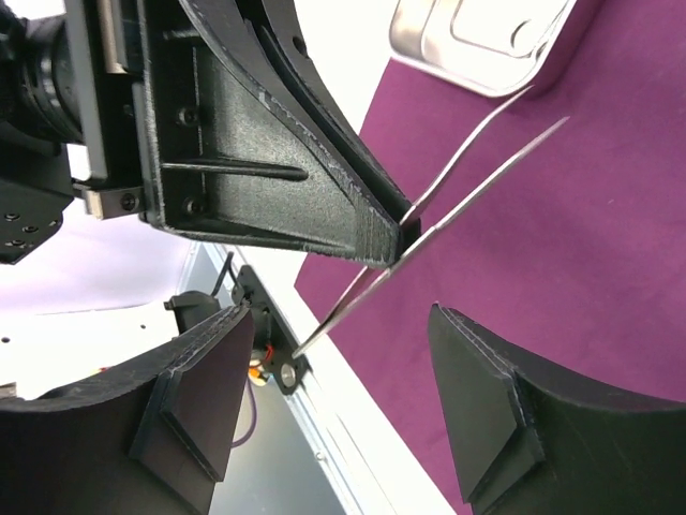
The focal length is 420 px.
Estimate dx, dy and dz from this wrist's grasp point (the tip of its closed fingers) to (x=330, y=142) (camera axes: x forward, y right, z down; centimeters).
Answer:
(-2.8, 0.0, -5.1)

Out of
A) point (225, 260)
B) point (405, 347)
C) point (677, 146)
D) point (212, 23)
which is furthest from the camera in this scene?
point (225, 260)

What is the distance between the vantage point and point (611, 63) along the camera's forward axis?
27.6cm

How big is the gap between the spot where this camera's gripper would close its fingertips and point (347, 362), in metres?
0.34

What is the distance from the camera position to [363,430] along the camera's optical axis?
17.95 inches

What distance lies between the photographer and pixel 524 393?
7.4 cm

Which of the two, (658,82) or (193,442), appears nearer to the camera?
(193,442)

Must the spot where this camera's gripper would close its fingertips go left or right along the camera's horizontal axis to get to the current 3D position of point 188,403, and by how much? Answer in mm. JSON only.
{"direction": "left", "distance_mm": 29}

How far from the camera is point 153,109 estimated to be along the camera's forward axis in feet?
0.41

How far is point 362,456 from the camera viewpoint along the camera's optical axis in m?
0.46

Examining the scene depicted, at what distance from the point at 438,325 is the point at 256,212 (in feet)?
0.23

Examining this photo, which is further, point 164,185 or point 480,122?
point 480,122

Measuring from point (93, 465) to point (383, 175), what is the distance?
0.316 ft

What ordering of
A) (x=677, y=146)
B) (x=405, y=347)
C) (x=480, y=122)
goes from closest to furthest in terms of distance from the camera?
(x=677, y=146) < (x=480, y=122) < (x=405, y=347)

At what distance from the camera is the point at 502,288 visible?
0.33 meters

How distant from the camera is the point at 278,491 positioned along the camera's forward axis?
589 millimetres

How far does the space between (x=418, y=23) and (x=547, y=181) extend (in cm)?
19.6

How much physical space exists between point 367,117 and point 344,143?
13.35 inches

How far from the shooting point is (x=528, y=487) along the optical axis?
7.1 centimetres

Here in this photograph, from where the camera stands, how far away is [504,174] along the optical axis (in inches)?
13.03

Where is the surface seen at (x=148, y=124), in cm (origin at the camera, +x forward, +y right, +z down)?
(13.0, -6.0, -4.1)

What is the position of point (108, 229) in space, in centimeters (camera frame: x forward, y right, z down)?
(71.8, -39.8, -4.6)

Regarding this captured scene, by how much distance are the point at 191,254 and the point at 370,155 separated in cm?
74.6

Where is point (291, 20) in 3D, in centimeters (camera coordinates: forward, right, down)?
(14.6, -1.7, -8.2)

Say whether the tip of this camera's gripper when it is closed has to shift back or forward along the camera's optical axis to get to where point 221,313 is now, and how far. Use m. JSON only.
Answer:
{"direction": "back", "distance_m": 0.018}

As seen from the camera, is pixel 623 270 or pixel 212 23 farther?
pixel 623 270

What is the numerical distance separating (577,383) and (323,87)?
11.2 cm
